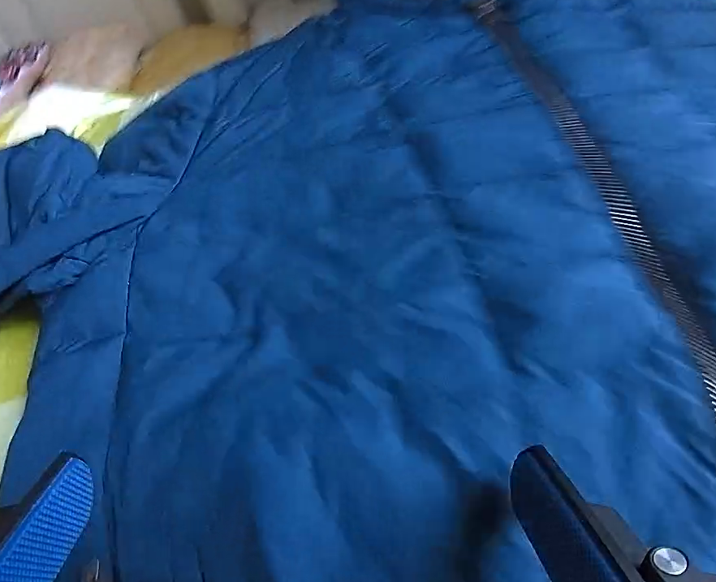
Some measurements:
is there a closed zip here Yes.
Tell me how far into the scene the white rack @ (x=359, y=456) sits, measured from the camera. Not in frame.
